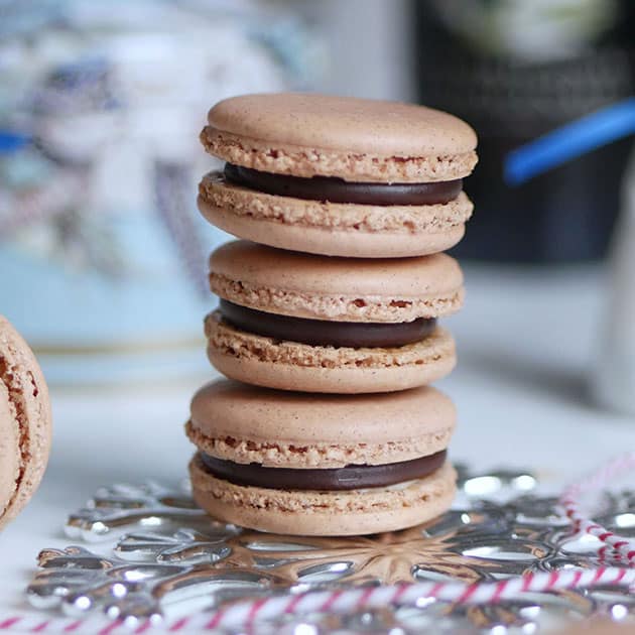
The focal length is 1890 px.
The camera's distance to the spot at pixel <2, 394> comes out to 304 millimeters.
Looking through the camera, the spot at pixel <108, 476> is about 367 millimeters away.
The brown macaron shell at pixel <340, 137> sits 305 millimeters from the camera.
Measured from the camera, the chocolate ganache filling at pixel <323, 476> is 318 millimeters away.
